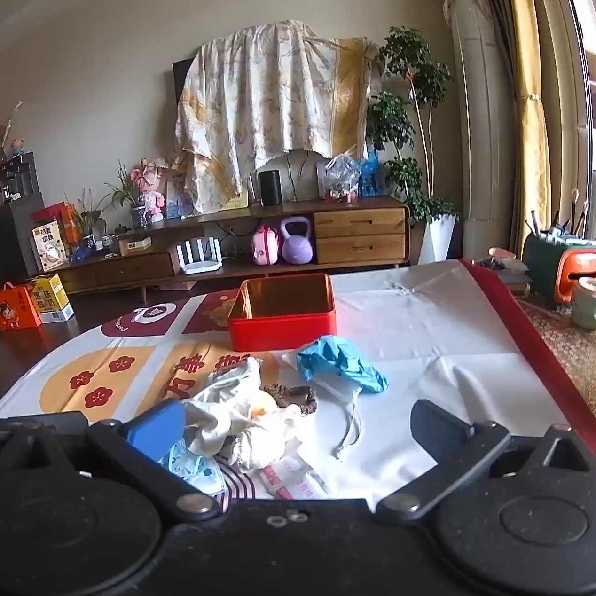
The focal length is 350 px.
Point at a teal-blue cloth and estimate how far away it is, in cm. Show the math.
Pixel: (331, 353)
Opposite edges: (297, 353), (373, 367)
Span in pixels = √((373 - 297)² + (367 - 353)²) = 77 px
True span ≈ 10.7 cm
Depth = focal length · true span / span in pixels = 350 · 10.7 / 77 = 48.6 cm
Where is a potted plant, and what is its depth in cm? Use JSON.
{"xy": [404, 54], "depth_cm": 138.4}
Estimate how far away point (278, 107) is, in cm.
171.2
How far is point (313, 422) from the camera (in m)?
0.429
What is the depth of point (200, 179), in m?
1.895
